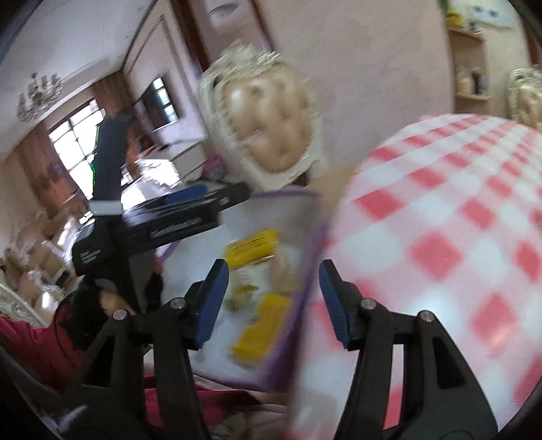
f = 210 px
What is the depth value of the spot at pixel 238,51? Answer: It's about 60.3 cm away.
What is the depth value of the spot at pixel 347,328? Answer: It's about 6.7 cm away.
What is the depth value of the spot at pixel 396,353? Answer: It's about 11.2 cm away.
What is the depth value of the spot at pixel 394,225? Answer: It's about 21.3 cm away.
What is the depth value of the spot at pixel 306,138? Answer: It's about 87.0 cm away.
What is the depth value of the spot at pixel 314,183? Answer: It's about 86.9 cm away.
